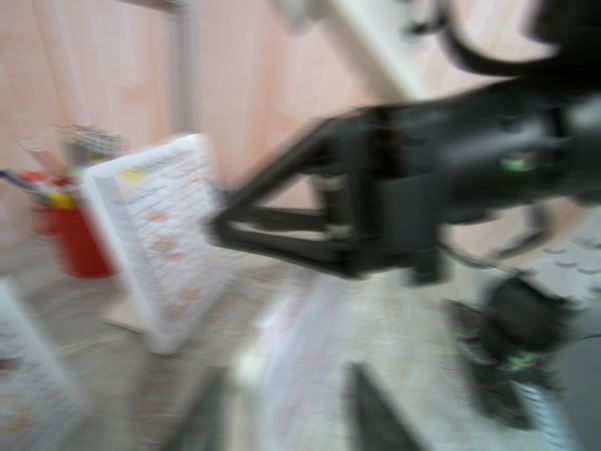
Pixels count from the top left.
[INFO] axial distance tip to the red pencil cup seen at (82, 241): 239 millimetres.
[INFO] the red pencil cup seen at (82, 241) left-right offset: 281 millimetres left.
